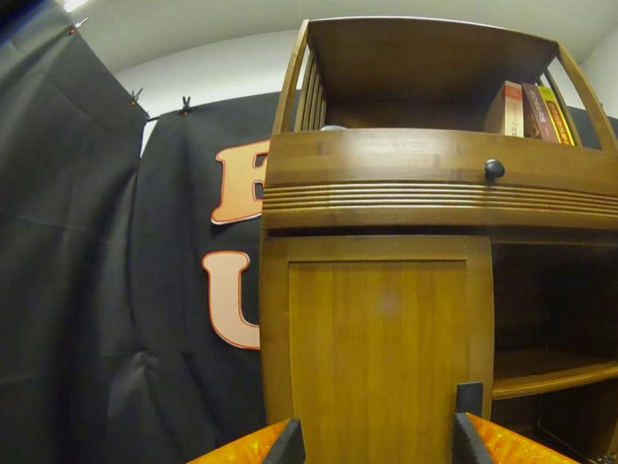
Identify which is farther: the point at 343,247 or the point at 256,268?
the point at 256,268

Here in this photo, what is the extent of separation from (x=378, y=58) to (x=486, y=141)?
1.659 ft

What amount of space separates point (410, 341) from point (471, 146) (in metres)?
0.297

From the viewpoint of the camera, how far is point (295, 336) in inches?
14.11

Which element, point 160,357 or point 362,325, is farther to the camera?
point 160,357

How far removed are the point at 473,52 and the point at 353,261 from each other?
2.302ft

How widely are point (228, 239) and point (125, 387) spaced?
0.612 meters

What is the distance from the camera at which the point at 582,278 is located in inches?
17.79

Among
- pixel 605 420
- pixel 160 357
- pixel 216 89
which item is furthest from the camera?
pixel 216 89

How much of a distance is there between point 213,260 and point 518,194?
85.0 cm

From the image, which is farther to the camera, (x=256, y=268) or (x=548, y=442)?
(x=256, y=268)

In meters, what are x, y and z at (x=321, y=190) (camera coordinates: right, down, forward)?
(0.014, -0.058, 0.389)

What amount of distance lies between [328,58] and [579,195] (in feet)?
2.248

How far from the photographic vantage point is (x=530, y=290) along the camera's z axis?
1.974 feet

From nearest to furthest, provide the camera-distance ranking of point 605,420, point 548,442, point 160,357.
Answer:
point 605,420 < point 548,442 < point 160,357

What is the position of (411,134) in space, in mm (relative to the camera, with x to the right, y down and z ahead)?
(127, -151, 390)

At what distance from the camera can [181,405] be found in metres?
0.848

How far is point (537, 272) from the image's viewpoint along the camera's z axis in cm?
60.7

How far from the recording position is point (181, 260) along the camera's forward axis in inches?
39.71

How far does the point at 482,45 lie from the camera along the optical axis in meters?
0.576

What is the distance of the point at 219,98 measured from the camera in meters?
1.355

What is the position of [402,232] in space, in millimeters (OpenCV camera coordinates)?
(110, -1, 369)

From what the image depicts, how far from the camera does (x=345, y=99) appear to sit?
2.873ft
